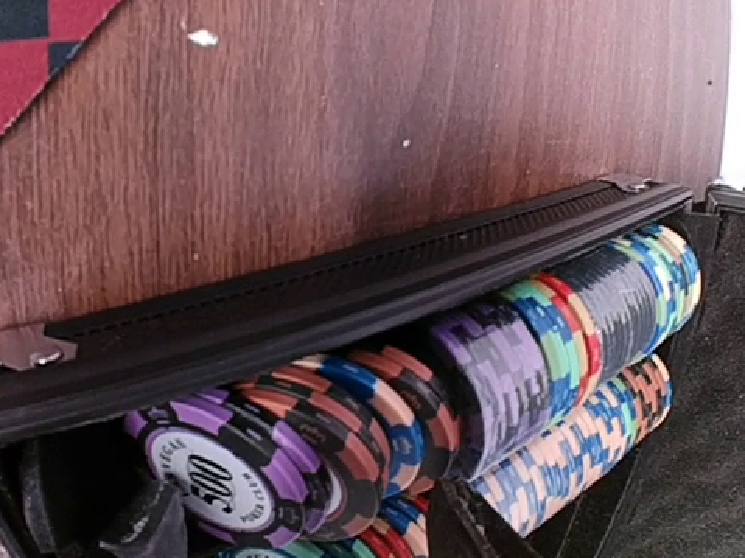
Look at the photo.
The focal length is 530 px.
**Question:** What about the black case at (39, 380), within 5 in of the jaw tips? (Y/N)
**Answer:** Y

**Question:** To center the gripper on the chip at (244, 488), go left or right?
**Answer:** left

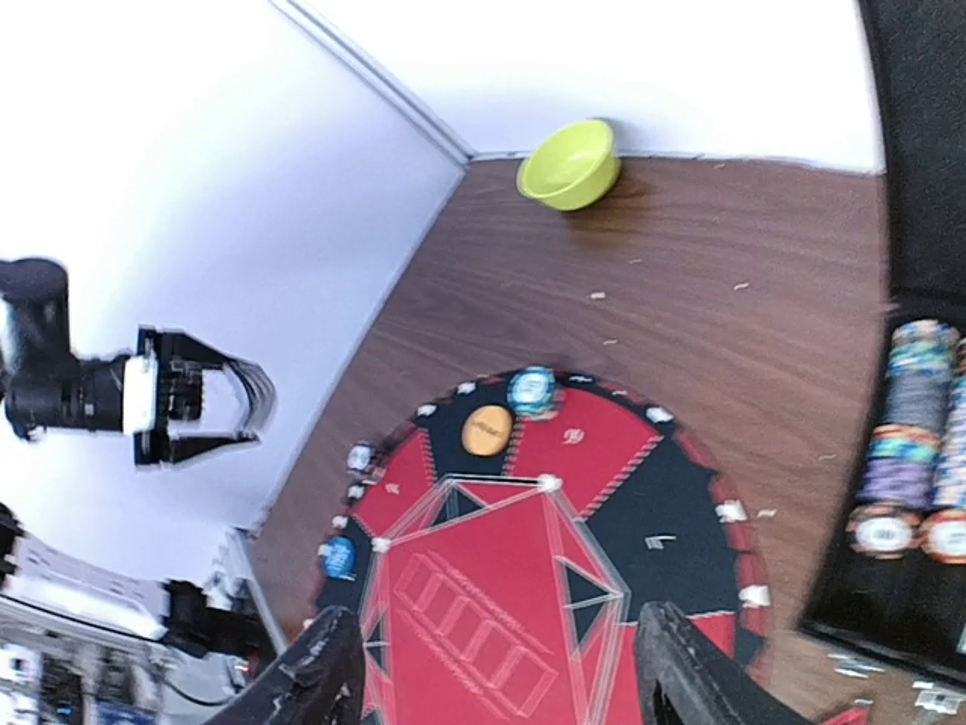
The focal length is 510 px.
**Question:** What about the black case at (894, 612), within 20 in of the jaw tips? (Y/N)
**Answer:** Y

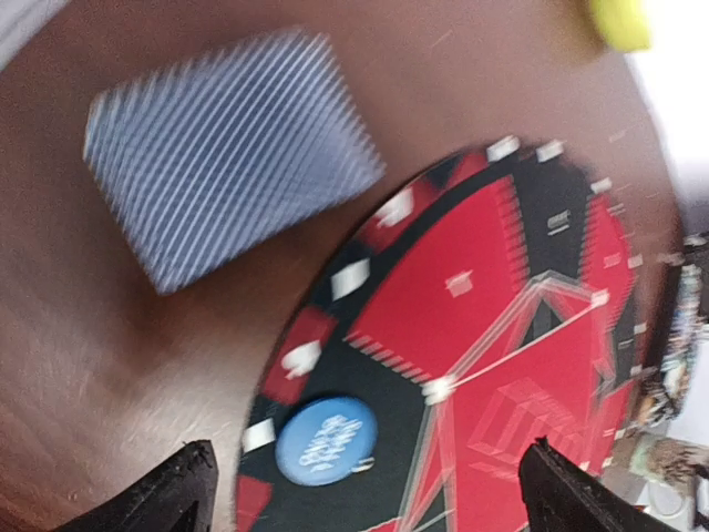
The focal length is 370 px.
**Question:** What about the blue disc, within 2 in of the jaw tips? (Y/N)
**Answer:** N

